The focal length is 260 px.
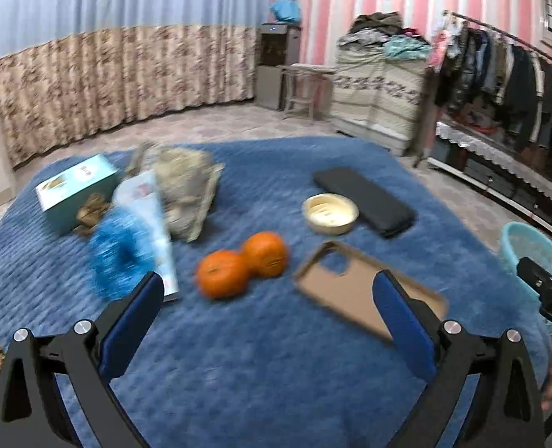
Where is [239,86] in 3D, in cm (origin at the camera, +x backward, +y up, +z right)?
(-269.0, 161.4, -42.6)

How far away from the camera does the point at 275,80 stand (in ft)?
8.293

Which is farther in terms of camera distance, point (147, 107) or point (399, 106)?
point (147, 107)

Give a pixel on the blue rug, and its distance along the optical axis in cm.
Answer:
(250,374), 16.3 cm

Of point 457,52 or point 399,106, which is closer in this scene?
point 457,52

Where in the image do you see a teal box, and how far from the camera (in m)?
(76, 190), 0.233 m

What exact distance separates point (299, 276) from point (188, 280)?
10.2cm

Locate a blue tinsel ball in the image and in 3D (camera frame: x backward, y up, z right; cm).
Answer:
(120, 256), at (-18.3, -2.9, -12.8)

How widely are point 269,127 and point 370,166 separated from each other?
1.919 meters

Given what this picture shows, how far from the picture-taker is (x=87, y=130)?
1671 mm

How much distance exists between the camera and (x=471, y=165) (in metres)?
1.602

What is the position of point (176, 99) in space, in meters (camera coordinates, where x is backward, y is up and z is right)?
(-2.269, 1.269, -1.020)

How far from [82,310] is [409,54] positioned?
2188 millimetres

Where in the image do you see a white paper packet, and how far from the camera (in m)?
(149, 208), 0.244 m

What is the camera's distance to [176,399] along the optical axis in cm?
13.8

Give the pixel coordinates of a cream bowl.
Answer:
(329, 212)

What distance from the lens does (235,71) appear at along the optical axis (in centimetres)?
253.5

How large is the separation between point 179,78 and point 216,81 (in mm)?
459

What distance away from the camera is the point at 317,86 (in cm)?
235.6

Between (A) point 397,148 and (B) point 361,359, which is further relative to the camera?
(A) point 397,148

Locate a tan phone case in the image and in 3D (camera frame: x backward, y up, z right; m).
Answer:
(350, 291), at (-0.227, -0.064, 0.069)

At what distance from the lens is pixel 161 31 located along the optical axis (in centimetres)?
169.6

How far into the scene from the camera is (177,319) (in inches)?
7.46
